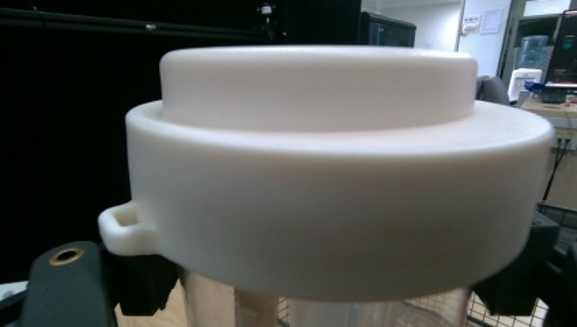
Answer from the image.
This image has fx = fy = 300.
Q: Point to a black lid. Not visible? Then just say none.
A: none
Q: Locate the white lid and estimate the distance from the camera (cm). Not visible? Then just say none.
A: [327, 169], 4.5 centimeters
